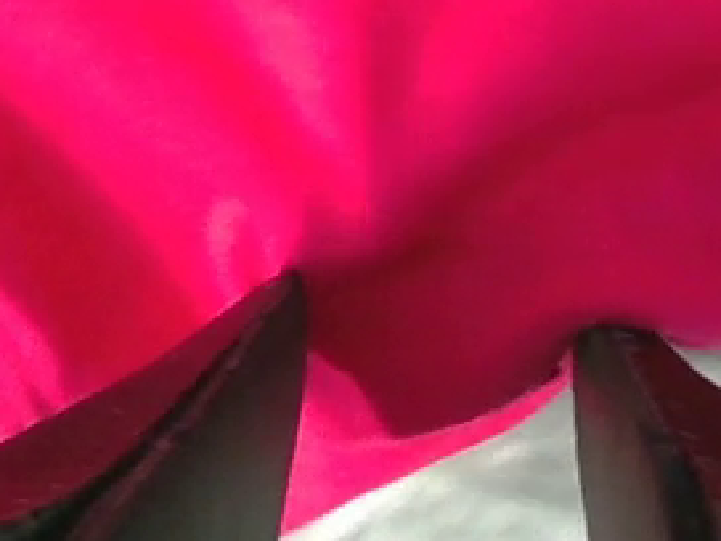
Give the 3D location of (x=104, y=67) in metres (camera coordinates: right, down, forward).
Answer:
(-0.035, -0.028, 0.147)

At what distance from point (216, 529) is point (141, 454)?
0.021 m

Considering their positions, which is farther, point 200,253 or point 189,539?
point 200,253

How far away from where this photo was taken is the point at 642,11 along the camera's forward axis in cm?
11.7

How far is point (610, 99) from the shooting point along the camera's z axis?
126 mm

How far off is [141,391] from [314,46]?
1.97 inches

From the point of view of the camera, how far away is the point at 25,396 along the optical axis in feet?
0.626

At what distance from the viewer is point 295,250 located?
154 millimetres

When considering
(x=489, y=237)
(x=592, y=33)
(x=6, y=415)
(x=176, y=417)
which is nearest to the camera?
(x=176, y=417)

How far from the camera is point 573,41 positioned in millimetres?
122

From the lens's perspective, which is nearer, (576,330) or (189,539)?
(189,539)

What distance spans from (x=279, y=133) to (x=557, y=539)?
0.295 ft

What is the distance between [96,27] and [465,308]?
2.53 inches

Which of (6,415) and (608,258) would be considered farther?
(6,415)

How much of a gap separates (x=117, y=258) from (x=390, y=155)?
0.054 m

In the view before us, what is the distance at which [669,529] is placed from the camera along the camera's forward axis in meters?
0.076

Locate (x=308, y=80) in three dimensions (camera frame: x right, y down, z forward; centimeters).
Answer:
(-0.7, -2.5, 13.5)

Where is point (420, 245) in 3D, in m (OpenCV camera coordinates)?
(0.009, -0.004, 0.148)

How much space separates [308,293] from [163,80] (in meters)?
0.038

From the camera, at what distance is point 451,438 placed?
171 mm

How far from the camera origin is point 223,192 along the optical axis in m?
0.154

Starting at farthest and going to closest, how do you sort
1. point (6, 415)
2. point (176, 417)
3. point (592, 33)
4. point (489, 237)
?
point (6, 415) > point (489, 237) > point (592, 33) > point (176, 417)

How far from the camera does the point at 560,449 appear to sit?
17.0cm
